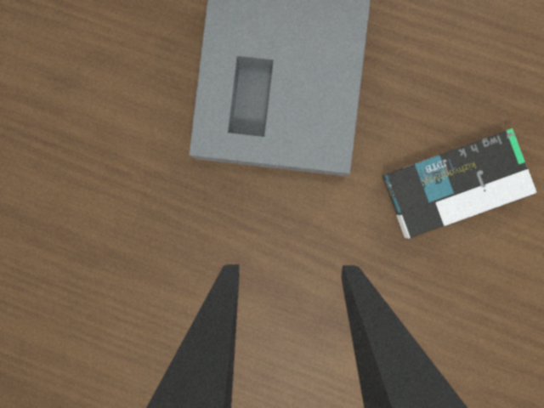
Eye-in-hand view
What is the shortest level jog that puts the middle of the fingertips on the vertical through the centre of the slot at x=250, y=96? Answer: 113mm.
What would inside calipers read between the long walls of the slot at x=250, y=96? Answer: 29mm.
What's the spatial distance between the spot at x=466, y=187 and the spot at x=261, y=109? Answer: 179mm.
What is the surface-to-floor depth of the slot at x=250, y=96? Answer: 22mm.
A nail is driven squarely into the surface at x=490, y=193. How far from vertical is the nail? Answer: 0 deg.
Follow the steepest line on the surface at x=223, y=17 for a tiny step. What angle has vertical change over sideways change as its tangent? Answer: 0 deg.
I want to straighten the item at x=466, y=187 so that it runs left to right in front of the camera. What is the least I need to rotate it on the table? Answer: 20 deg.
